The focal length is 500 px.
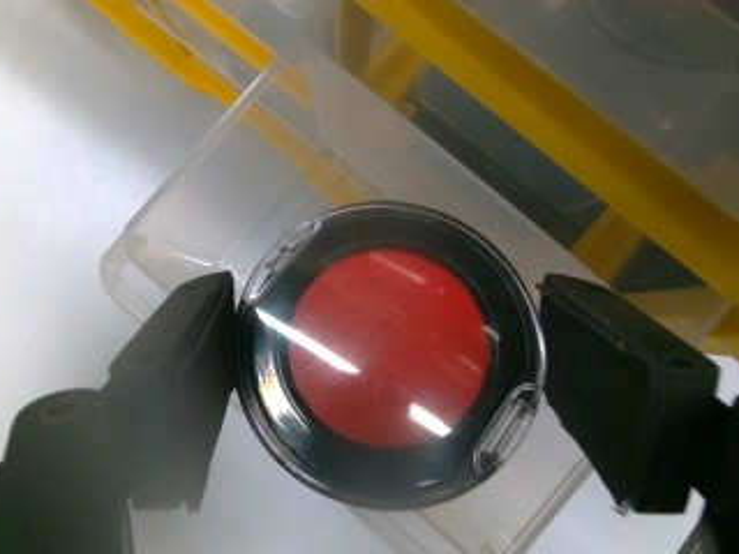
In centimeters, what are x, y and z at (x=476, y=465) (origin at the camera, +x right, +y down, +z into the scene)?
(1.8, 3.2, 8.6)

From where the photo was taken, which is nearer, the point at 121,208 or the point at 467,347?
the point at 467,347

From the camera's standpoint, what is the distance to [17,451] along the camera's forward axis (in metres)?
0.055

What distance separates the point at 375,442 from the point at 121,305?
266mm

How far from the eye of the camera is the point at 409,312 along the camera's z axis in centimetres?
8.9

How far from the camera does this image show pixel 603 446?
0.082 m

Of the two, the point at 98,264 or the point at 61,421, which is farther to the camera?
the point at 98,264

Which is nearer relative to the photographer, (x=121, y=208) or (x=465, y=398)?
(x=465, y=398)

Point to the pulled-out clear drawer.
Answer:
(234, 220)

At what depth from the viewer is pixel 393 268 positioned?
90mm

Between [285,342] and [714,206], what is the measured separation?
92mm

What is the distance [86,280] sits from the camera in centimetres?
30.4

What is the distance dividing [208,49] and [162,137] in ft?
0.354

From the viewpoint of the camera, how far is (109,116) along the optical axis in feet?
1.031

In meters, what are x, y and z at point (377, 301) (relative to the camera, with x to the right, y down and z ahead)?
(0.001, 0.004, 0.089)

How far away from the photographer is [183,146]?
316 millimetres

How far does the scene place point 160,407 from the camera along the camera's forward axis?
0.066 meters

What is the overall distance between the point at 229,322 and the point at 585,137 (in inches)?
3.25
